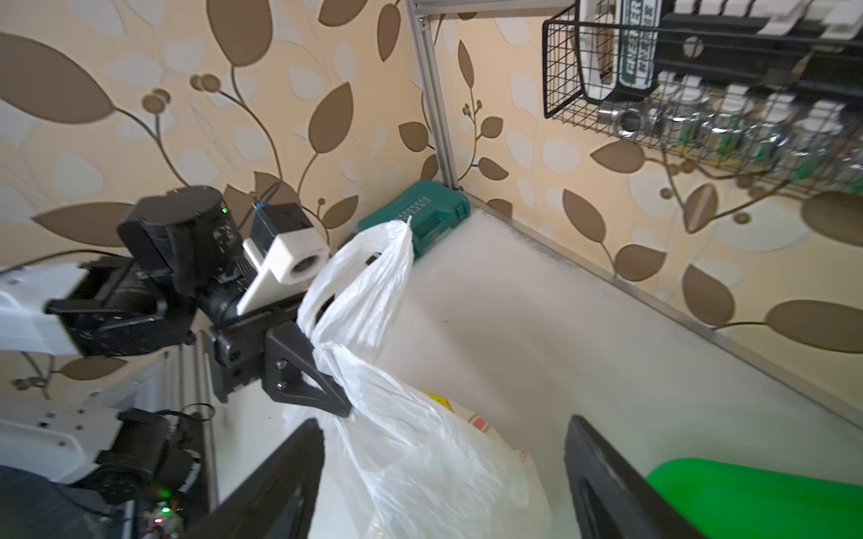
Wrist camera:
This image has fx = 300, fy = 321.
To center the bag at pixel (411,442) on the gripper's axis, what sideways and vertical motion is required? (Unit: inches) Shift 0.7 inches to the left and 3.7 inches down.
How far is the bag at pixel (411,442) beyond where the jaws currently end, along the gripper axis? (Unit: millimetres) 63 millimetres forward.
